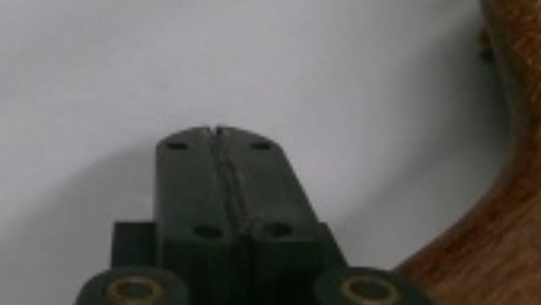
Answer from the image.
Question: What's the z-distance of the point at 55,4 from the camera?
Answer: 11.7cm

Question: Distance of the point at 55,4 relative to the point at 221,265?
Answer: 6.3cm

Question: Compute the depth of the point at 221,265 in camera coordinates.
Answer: 7.8cm

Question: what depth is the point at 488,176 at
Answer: 12.5cm

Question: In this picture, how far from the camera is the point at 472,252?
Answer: 9.0cm

